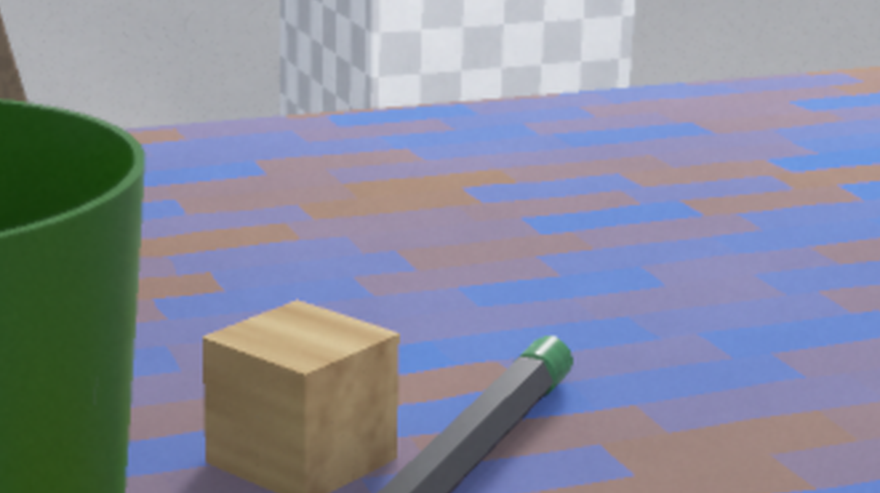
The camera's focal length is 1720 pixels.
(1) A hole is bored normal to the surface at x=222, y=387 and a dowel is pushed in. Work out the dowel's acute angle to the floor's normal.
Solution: 90 degrees
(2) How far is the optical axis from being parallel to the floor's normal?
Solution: 71 degrees
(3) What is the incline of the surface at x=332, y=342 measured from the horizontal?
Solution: 0 degrees
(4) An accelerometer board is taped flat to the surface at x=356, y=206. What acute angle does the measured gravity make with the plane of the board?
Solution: 90 degrees
